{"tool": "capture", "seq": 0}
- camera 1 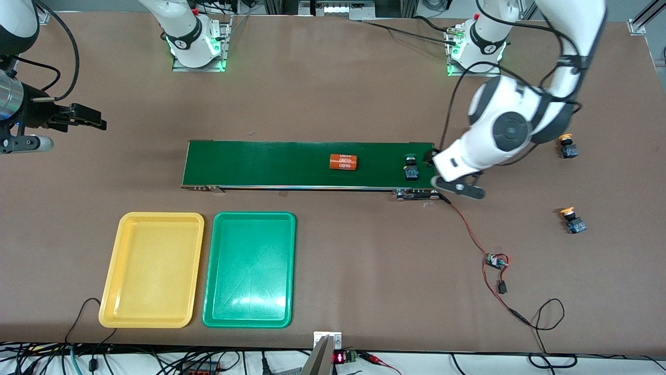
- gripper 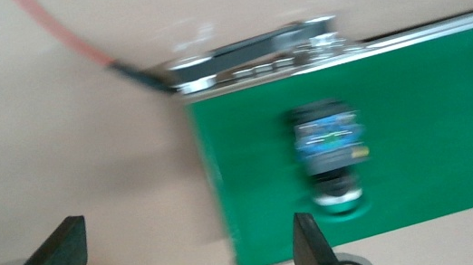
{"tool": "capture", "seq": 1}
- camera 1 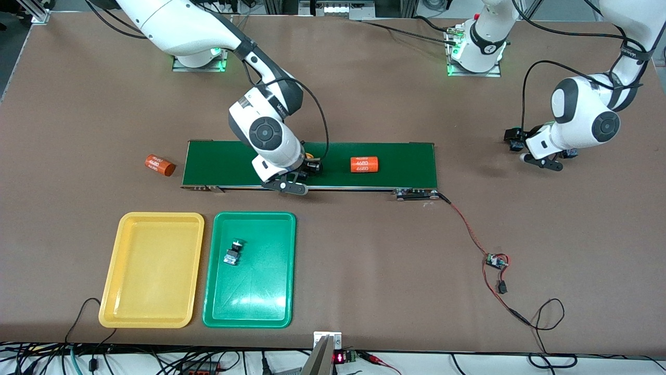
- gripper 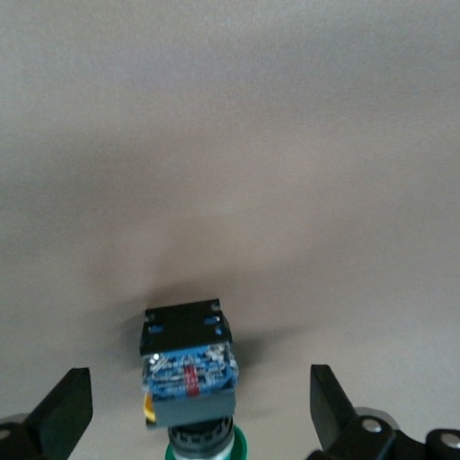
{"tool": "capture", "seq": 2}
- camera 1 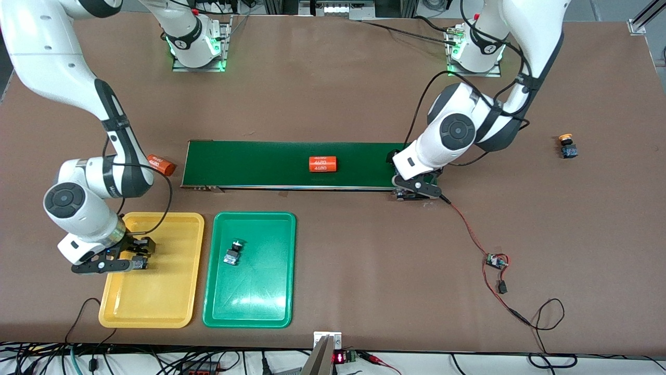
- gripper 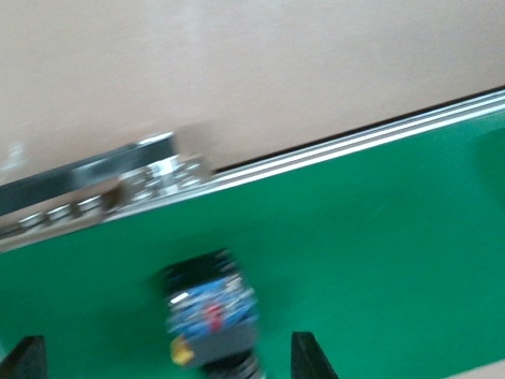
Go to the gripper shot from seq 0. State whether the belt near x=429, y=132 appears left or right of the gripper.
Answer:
Measured against the claw, the belt near x=429, y=132 lies right.
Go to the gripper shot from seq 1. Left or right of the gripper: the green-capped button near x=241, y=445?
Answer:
Compared with the jaws, the green-capped button near x=241, y=445 is off to the right.
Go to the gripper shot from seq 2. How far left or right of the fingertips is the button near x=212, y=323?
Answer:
Laterally, the button near x=212, y=323 lies away from the gripper tips by 1.8 cm right.
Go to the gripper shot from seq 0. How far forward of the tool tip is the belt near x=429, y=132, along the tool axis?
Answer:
Only counting the approach direction, the belt near x=429, y=132 is forward of the fingertip plane by 9.4 cm.
